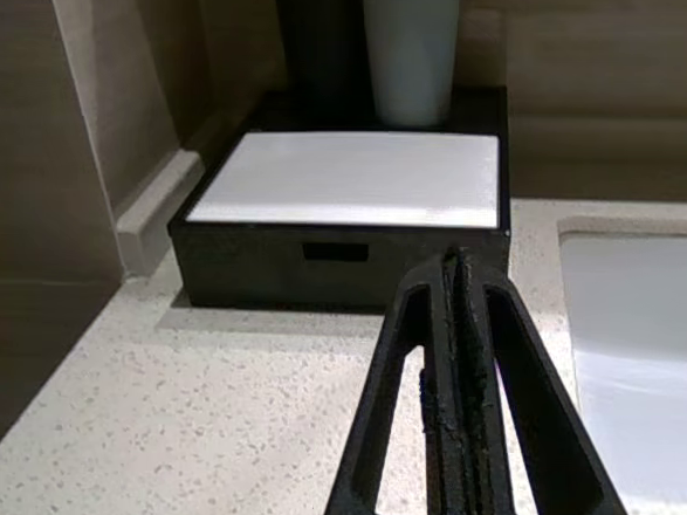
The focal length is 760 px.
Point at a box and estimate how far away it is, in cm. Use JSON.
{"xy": [328, 205], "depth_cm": 48.5}
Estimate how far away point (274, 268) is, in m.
0.486
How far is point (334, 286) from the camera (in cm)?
49.1
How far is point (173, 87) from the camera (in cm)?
61.9
